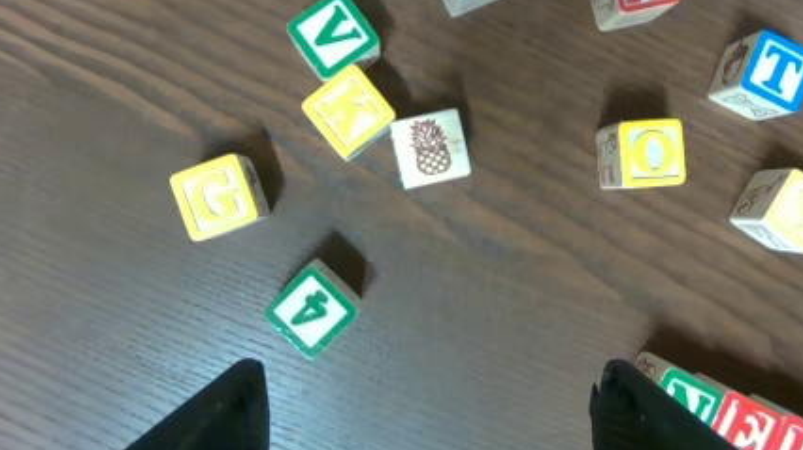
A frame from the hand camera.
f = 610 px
[request] Should I tell a person facing the camera to turn to their left from the block @ column 215, row 187 to find the yellow cube @ column 349, row 112?
[reply] yes
[request] Suppose the image were accidentally flipped left-to-right. On which side of centre would the block @ column 215, row 187 then be, left or right?
[reply] right
[request] Were the photo printed and hung upside down on a wall, which of the block @ column 215, row 187 or the yellow cube @ column 349, row 112 would be seen nearer the ceiling?
[reply] the block
